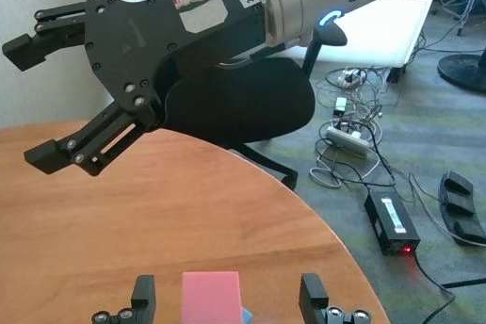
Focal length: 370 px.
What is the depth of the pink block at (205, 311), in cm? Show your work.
True size ≈ 2.9 cm
Edge pixels: (182, 311), (241, 311)
Size in the image = 241 − 182 = 59 px
Depth = focal length × true size / size in the image = 370 × 2.9 / 59 = 18.2 cm
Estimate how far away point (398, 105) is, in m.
1.88
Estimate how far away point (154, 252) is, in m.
0.32
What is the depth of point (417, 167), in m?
1.53
